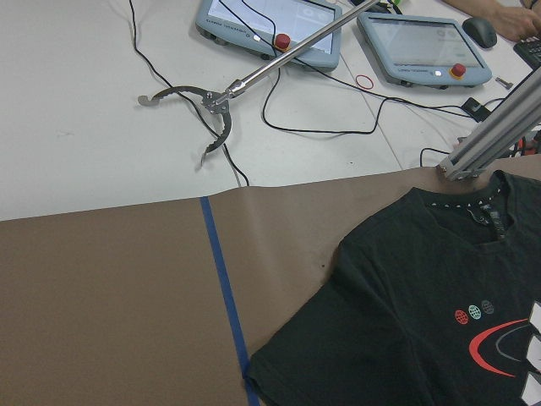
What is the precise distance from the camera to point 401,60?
87.3cm

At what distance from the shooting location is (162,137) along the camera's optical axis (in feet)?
2.078

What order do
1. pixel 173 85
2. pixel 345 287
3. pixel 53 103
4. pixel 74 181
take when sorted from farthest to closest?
pixel 173 85, pixel 53 103, pixel 74 181, pixel 345 287

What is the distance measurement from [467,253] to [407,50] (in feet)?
1.844

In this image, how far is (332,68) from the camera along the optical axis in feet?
2.650

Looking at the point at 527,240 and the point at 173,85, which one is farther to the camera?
the point at 173,85

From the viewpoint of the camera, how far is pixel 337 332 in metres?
0.423

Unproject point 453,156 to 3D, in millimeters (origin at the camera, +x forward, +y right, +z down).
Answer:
(571, 265, -70)

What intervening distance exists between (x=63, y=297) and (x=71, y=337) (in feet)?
0.130

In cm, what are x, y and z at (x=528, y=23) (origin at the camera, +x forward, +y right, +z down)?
(108.1, 71.5, -50.5)

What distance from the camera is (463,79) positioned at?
2.920 ft

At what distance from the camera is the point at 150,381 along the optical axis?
361 mm

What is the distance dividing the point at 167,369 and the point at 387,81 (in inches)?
29.27

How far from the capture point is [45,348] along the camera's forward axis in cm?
35.2

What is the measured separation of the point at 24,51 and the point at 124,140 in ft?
0.804

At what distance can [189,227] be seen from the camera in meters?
0.448

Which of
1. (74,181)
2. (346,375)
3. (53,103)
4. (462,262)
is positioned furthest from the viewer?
(53,103)

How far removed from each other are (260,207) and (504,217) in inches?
14.67

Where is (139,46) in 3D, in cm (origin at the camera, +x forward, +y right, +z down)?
(72.7, -24.2, -29.3)

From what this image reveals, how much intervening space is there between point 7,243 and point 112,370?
16.7 centimetres

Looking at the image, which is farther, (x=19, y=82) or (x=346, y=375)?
(x=19, y=82)

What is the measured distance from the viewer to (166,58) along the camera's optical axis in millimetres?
728
